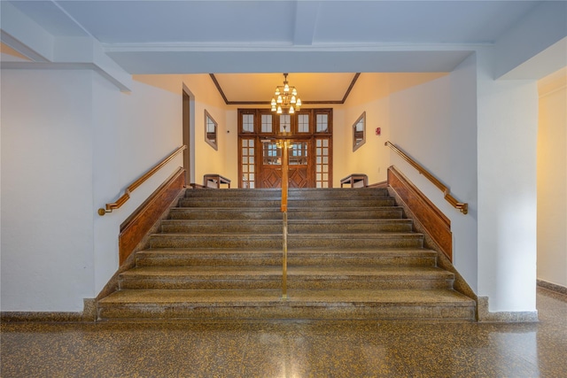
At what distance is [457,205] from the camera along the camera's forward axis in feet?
9.30

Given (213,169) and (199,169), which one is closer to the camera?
(199,169)

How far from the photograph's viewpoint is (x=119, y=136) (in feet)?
10.3

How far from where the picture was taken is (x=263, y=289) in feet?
9.87

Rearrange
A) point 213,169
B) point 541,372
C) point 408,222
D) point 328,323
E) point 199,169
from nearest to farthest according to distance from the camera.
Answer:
1. point 541,372
2. point 328,323
3. point 408,222
4. point 199,169
5. point 213,169

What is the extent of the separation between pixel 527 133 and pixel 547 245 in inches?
73.7

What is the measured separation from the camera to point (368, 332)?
97.1 inches

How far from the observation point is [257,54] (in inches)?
106

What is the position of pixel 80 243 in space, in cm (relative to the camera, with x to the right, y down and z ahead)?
(-188, 51, 273)

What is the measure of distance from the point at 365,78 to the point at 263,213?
4119 millimetres

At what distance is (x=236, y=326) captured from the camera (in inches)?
102

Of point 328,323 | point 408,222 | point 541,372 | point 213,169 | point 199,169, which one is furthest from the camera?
point 213,169

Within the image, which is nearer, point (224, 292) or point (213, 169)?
point (224, 292)

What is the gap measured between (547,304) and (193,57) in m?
4.36

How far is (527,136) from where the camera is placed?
270cm

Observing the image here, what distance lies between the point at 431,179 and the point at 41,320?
421cm

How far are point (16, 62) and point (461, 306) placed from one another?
176 inches

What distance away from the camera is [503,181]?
269 cm

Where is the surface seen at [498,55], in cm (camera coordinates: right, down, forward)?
(191, -119, 262)

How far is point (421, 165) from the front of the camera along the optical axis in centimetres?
385

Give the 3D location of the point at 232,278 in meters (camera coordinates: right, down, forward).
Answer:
(-0.53, 0.93, 3.06)

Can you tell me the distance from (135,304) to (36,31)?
7.91ft

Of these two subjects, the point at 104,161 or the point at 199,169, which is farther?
the point at 199,169
